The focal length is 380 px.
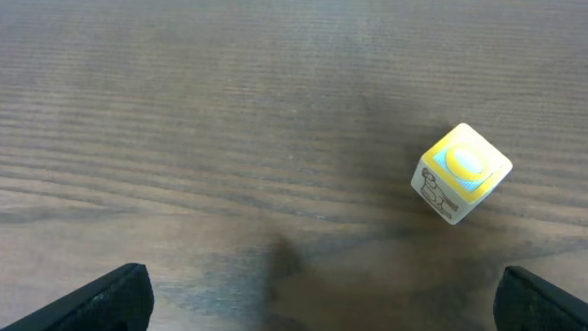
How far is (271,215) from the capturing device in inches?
7.62

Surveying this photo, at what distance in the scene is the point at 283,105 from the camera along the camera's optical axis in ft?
0.731

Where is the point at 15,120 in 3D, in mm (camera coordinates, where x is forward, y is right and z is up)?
(238, -169, 27)

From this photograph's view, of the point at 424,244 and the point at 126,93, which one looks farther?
the point at 126,93

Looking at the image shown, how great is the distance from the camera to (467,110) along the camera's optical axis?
20.9 centimetres

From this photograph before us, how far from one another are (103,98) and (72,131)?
1.04 inches

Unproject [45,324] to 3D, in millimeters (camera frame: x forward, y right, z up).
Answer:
(67, -42, -27)

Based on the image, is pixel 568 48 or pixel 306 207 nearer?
pixel 306 207

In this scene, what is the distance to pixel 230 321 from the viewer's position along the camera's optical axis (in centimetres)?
17.4

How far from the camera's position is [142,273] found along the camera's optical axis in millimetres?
98

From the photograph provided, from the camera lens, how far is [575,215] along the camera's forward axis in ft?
0.577

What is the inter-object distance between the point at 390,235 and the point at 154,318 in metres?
0.117

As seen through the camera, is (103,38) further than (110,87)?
Yes

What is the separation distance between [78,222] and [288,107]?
128 mm

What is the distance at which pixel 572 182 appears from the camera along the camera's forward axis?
183 millimetres

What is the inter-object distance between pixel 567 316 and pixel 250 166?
162 mm

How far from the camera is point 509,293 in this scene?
8.6 centimetres
